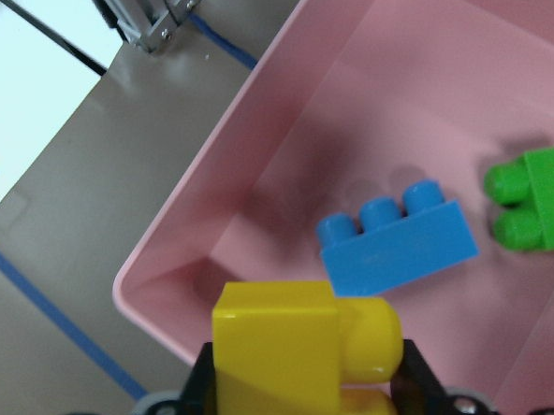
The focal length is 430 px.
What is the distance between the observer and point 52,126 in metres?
0.369

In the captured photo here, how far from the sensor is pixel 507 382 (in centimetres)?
29.2

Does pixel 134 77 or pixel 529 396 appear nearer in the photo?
pixel 529 396

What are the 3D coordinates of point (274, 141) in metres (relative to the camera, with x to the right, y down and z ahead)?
(-0.002, -0.050, 0.325)

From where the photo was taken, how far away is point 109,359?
0.327 metres

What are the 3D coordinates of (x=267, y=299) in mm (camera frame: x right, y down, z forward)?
(-3, 28, 132)

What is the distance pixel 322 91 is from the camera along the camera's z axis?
343mm

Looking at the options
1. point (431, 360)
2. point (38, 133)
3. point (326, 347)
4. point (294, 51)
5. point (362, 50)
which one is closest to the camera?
point (326, 347)

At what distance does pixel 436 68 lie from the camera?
1.103 ft

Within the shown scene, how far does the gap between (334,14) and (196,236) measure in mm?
177

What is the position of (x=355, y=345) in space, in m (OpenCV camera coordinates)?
(0.023, 0.041, 0.130)

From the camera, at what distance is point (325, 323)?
0.123 metres

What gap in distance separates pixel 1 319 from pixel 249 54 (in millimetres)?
290

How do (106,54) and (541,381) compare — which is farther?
(106,54)

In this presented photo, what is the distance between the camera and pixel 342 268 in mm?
286

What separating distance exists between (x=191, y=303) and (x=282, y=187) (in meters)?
0.109

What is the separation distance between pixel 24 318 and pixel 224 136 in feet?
0.752

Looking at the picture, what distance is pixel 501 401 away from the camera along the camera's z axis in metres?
0.291

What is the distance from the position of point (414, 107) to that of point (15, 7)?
37.5 cm

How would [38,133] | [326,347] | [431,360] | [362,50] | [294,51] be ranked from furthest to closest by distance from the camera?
1. [38,133]
2. [362,50]
3. [431,360]
4. [294,51]
5. [326,347]

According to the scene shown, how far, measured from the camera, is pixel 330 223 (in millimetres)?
296

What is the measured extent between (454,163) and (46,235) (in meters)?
0.323

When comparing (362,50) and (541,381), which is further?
(362,50)
